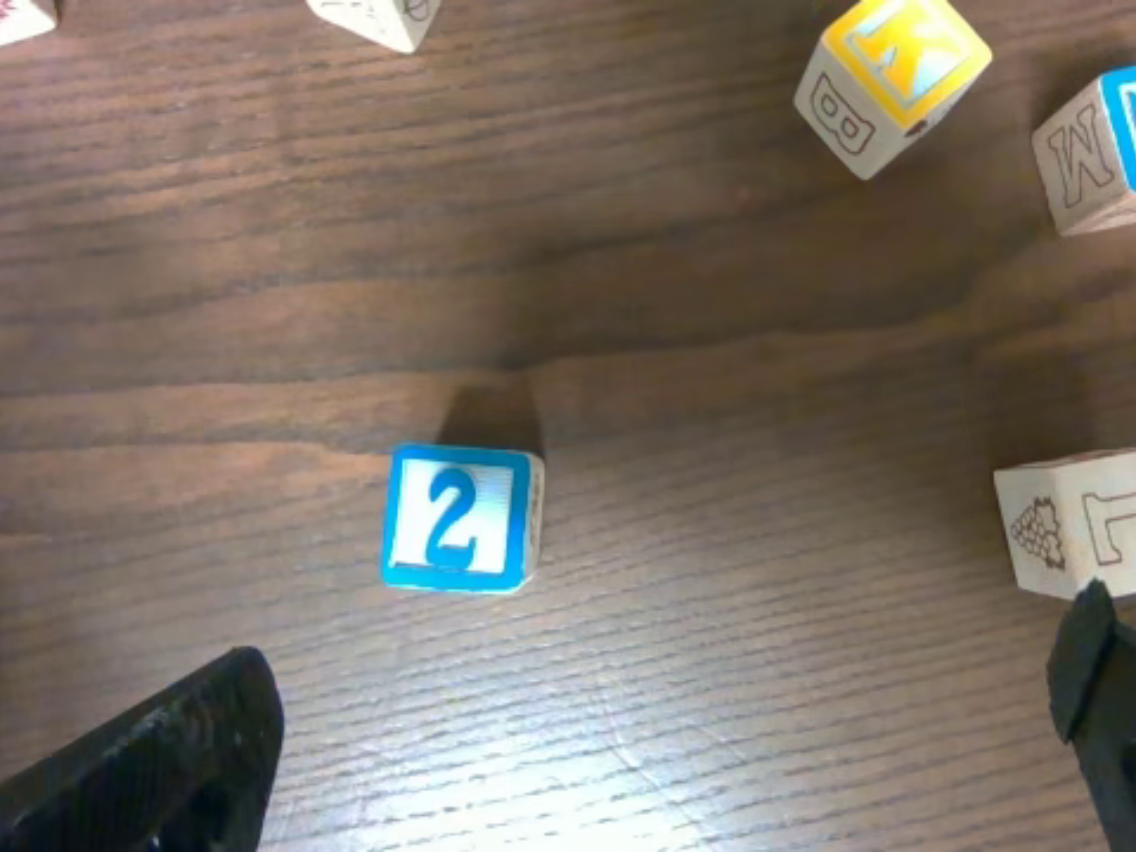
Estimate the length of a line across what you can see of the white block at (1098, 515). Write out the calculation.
Physical size ≈ 3.1 cm
Opposite edges: (1087, 455), (1114, 594)
Apparent size = √((1114 - 1087)² + (594 - 455)²) = 142 px
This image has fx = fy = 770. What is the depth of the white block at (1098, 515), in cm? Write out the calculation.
Depth = focal length · physical size / apparent size = 770 · 3.1 / 142 = 16.8 cm
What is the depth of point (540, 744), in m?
0.187
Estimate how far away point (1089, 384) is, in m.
0.204
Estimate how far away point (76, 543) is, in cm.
18.7
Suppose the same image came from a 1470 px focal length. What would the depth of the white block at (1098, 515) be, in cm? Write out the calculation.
Depth = focal length · physical size / apparent size = 1470 · 3.1 / 142 = 32.1 cm
